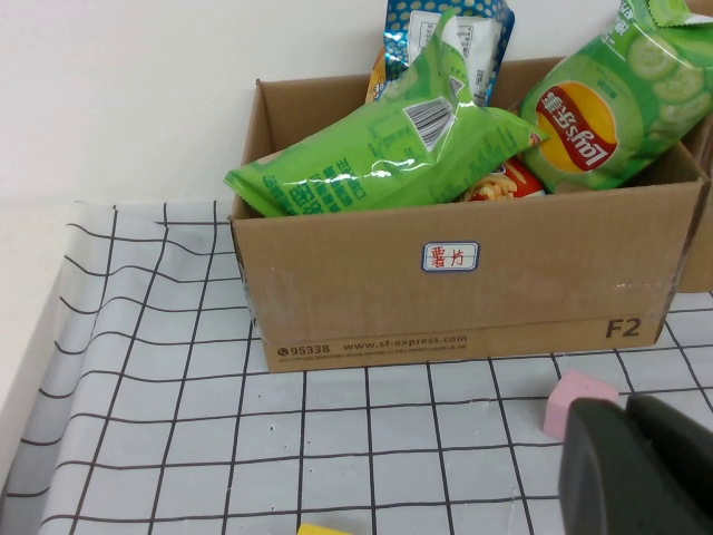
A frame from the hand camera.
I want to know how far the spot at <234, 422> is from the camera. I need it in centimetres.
The camera is 50.4 centimetres from the spot at <234, 422>.
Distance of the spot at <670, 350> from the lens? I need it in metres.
It's 0.521 metres away.
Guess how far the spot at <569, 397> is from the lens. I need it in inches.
Around 17.8 inches.
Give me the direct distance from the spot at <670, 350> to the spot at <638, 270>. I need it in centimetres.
Looks like 9.2 centimetres.
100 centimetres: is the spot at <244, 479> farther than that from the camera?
No
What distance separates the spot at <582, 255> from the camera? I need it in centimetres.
Estimated at 45.8 centimetres.
